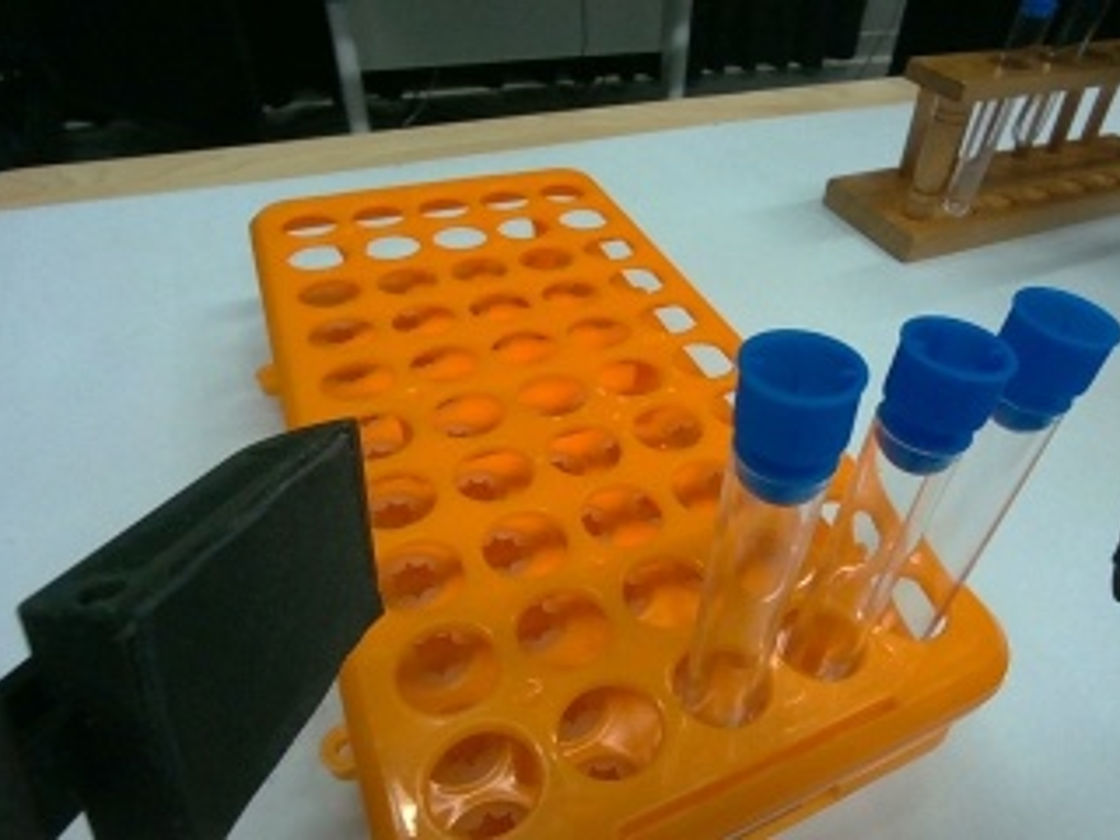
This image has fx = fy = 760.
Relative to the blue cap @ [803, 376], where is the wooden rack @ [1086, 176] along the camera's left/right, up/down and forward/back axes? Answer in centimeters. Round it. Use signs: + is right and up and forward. (+22, +14, +34)
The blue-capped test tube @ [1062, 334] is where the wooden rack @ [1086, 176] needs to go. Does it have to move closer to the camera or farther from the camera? closer
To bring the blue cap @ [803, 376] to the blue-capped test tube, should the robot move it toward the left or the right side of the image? right
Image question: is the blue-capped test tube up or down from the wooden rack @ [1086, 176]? down
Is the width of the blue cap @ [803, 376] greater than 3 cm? no
